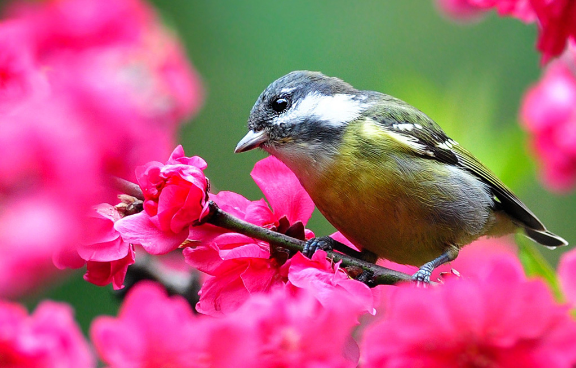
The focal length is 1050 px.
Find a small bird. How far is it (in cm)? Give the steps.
Position in the image: (384, 172)
Endpoints: (255, 103), (566, 243)
Size in the image = sqrt((566 - 255)^2 + (243 - 103)^2) = 341 px
Actual size ≈ 9.1 cm
Distance = focal length * actual size / size in the image = 1050 * 9.1 / 341 = 28.0 cm
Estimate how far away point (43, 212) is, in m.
0.150
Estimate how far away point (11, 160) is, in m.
0.152
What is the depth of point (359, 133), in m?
0.279
